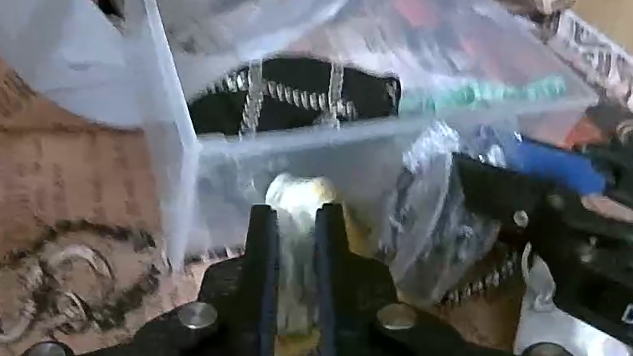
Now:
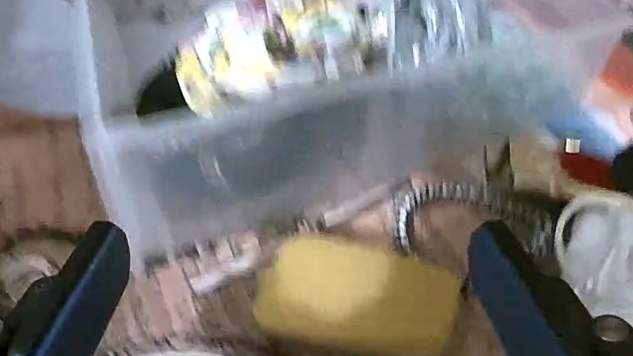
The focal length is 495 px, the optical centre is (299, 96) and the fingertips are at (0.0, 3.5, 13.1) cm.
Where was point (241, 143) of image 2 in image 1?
[271, 166]
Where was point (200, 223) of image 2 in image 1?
[230, 232]
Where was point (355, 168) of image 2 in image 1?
[353, 200]
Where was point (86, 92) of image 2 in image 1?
[165, 103]
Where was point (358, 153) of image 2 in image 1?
[358, 188]
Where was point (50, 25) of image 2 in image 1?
[94, 41]
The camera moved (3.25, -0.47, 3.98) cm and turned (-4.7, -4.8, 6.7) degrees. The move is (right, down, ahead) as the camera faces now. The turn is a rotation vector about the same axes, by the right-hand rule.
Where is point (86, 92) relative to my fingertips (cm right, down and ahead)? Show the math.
Match in image 1: (165, 103)
Lens distortion: too large to triangulate
Depth by eye ≈ 13.2 cm
Right of the camera ≈ -6.1 cm
Down from the camera ≈ -0.1 cm
From the fingertips = (right, down, depth) − fingertips = (-6.1, -0.1, 13.2) − (0.0, 3.5, 13.1) = (-6.1, -3.6, 0.1) cm
If I closed now, would that point be between the fingertips? no
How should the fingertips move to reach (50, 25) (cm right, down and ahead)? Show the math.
Match in image 1: (94, 41)
Lens distortion: too large to triangulate
Depth by eye ≈ 25.7 cm
Right of the camera ≈ -14.3 cm
Down from the camera ≈ -4.1 cm
From the fingertips = (right, down, depth) − fingertips = (-14.3, -4.1, 25.7) − (0.0, 3.5, 13.1) = (-14.3, -7.6, 12.6) cm
If I closed now, would that point be between the fingertips? no
